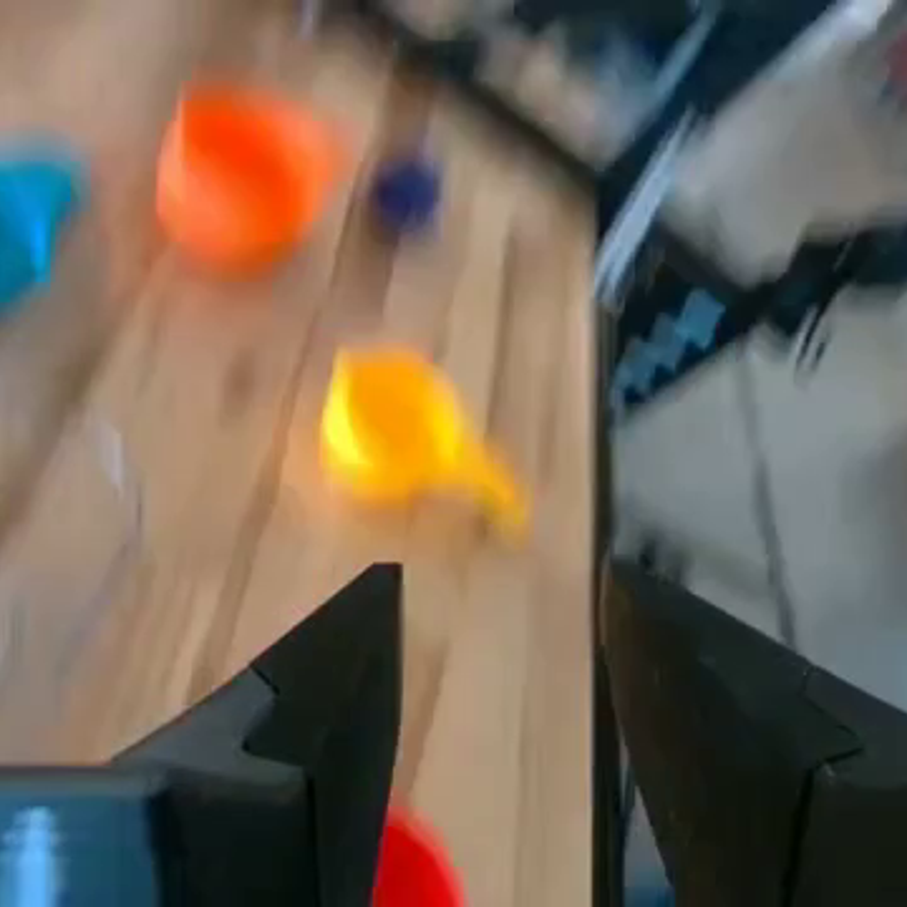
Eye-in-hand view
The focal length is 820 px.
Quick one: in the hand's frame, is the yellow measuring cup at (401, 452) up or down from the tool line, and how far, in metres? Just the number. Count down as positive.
0.091
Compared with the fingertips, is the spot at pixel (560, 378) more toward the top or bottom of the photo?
top
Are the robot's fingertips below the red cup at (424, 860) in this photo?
no
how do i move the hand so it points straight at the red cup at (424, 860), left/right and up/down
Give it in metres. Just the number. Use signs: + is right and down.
[-0.016, 0.201]
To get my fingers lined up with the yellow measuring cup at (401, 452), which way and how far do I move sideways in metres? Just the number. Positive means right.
-0.031
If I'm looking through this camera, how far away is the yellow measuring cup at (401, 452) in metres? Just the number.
0.440
